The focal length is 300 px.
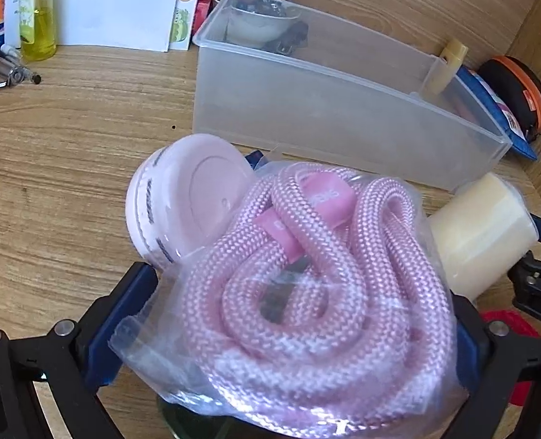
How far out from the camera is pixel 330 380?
0.216 ft

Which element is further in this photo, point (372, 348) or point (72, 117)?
point (72, 117)

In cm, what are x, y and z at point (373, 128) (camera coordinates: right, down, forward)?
(7.1, -6.1, 19.0)

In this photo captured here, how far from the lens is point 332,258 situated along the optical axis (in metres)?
0.089

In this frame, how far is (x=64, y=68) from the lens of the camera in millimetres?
205

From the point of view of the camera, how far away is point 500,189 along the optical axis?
0.121m

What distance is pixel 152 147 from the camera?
182 mm

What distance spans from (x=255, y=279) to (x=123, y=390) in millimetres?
83

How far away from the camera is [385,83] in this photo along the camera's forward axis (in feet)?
1.034

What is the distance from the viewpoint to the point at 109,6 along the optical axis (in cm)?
20.8

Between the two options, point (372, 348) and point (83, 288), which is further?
point (83, 288)

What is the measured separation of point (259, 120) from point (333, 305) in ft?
0.469

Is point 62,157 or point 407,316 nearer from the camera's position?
point 407,316

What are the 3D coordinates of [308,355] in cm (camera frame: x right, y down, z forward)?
(0.9, 3.5, 7.0)

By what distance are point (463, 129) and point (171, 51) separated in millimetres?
286

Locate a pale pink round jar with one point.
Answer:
(189, 200)

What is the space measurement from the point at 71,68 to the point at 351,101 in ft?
0.824

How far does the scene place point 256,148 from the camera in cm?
20.9
